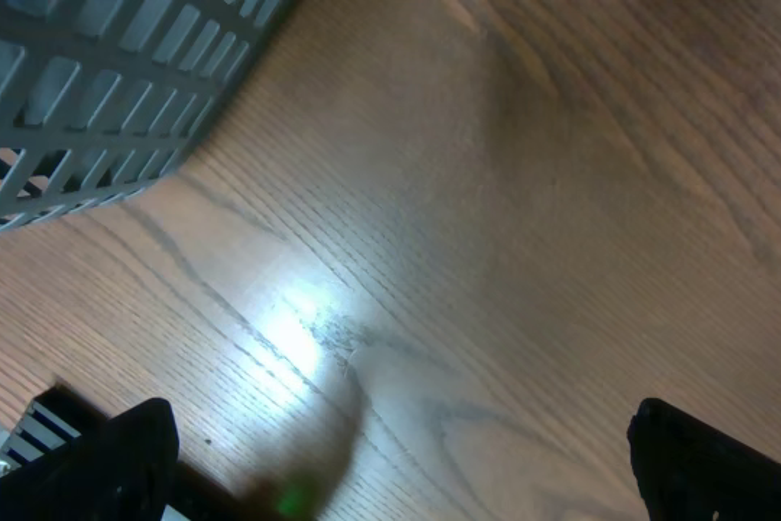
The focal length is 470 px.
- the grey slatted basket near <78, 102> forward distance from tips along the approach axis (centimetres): 10.6
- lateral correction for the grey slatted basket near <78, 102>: left
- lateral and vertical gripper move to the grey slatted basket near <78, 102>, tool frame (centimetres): left 11.6, then up 5.0
